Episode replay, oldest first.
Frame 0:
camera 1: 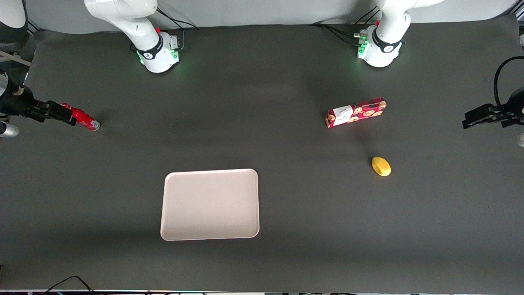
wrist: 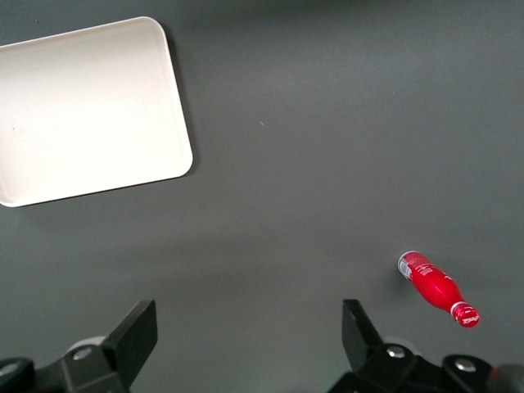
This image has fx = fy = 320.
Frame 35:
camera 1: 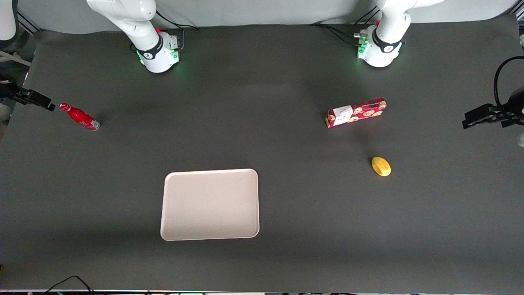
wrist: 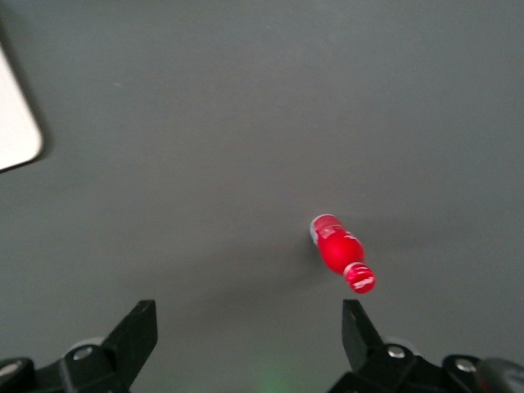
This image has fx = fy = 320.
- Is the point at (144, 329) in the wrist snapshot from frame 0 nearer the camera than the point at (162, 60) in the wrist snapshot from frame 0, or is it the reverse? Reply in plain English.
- The point at (144, 329) in the wrist snapshot from frame 0 is nearer the lens.
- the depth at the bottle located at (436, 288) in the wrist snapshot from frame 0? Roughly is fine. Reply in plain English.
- 470 millimetres, roughly.
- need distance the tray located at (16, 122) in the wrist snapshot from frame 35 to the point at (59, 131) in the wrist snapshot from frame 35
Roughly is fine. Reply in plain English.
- That's roughly 60 millimetres.
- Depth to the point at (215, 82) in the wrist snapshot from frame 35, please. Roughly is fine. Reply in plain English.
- Maybe 458 millimetres.
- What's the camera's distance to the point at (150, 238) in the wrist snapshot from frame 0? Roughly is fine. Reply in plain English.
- Estimated at 587 millimetres.
